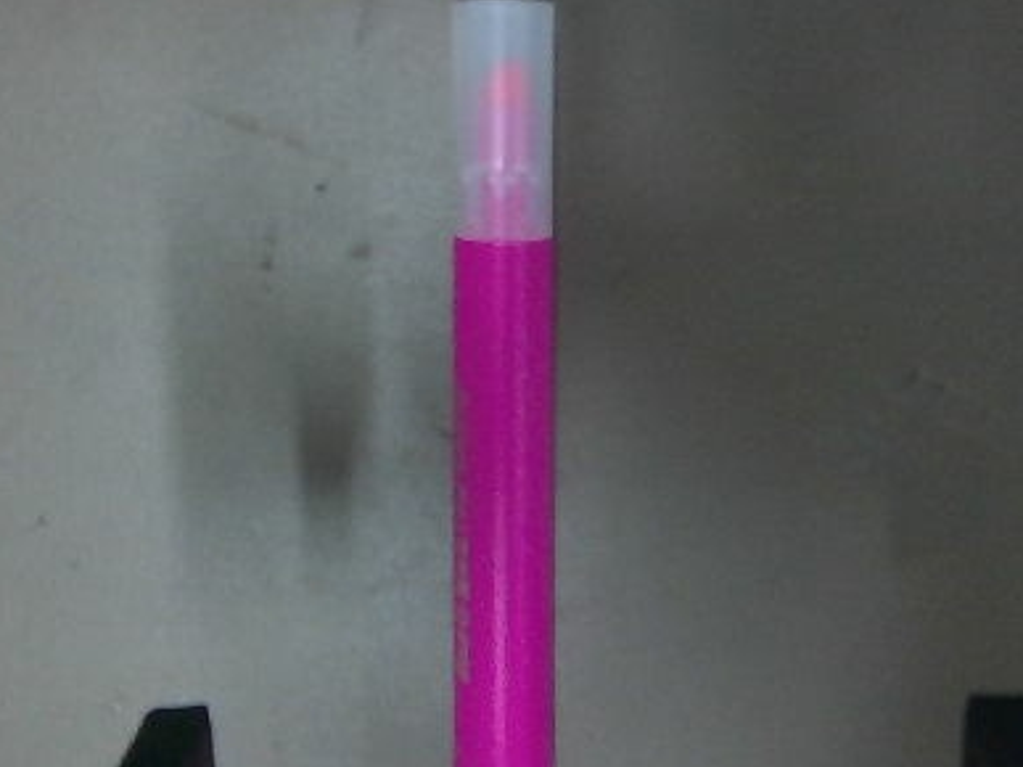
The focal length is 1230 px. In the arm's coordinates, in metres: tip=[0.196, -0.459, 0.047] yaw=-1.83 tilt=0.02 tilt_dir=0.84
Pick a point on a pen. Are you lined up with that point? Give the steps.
Pen: pixel (506, 495)
Going straight down, the gripper lands at: (569, 618)
Offset right in the picture ~ -0.010 m
Offset up in the picture ~ 0.025 m
Picture right, in the arm's axes = (cos(yaw), sin(yaw)) = (cos(-1.83), sin(-1.83)) = (-0.256, -0.967)
Picture up, in the arm's axes = (-sin(yaw), cos(yaw)) = (0.967, -0.256)
Move = offset right * picture right + offset up * picture up = -0.010 * (-0.256, -0.967) + 0.025 * (0.967, -0.256) = (0.027, 0.003) m
Goal = tip + move = (0.196, -0.459) + (0.027, 0.003) = (0.223, -0.456) m
Length of the move = sqrt(0.027**2 + 0.003**2) = 0.027 m
Lined up (within 0.02 m)? 0.027 >= 0.02, so no
